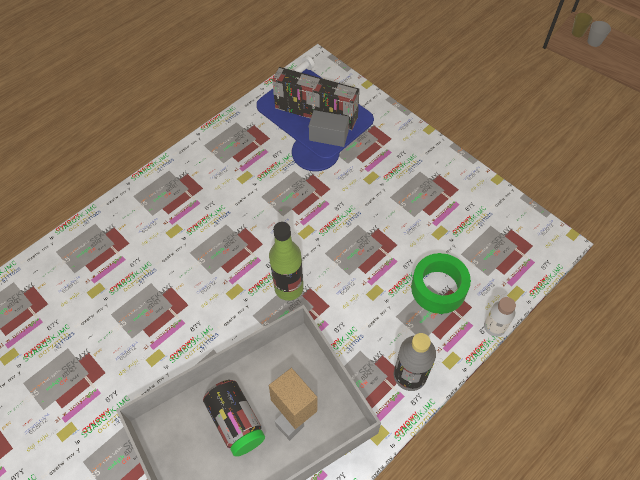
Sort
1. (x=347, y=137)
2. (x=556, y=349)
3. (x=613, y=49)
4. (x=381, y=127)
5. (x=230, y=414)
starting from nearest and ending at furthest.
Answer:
(x=230, y=414)
(x=347, y=137)
(x=381, y=127)
(x=556, y=349)
(x=613, y=49)

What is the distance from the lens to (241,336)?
1274mm

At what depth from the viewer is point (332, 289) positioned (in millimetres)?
1323

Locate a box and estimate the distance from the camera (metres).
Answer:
(293, 398), 1.099 metres

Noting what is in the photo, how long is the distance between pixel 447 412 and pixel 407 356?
0.998 meters

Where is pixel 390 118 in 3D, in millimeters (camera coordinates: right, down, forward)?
(168, -289, 1547)

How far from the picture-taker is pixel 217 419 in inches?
44.67

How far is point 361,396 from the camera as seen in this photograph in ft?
3.726

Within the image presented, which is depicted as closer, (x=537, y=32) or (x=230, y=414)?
(x=230, y=414)

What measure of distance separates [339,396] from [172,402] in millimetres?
311

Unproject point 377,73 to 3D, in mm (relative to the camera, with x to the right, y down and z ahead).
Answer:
(242, -701, 2732)

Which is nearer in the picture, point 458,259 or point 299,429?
point 299,429

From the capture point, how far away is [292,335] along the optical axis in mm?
1271

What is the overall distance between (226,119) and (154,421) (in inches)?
28.45

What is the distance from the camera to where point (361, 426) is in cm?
118.1

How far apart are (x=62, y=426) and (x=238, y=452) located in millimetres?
340

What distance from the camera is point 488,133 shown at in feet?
8.414

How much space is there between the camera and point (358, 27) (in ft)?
9.422
